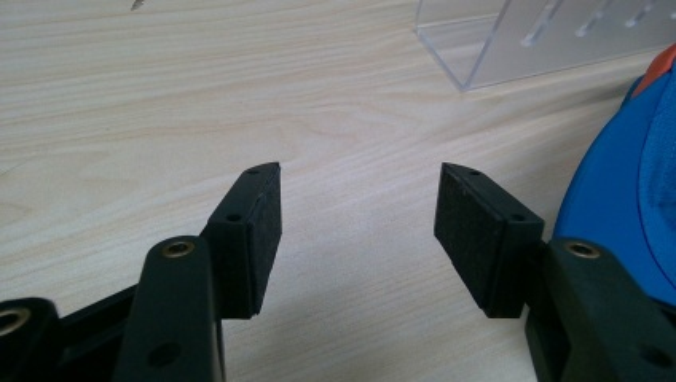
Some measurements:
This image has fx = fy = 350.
Estimate how far from the lens the surface at (x=598, y=115) is. Use centimeters. Digits only.
20.7
Which is farther out, the surface at (x=268, y=339) or the surface at (x=289, y=225)?
surface at (x=289, y=225)
Report the point-to-point distance between the surface at (x=284, y=113) and the surface at (x=598, y=115). Use centimeters. Digits only.
18.7
how far is it the blue cap at (x=630, y=198) to the surface at (x=310, y=156)
Use centimeters. Digits only.
13.8
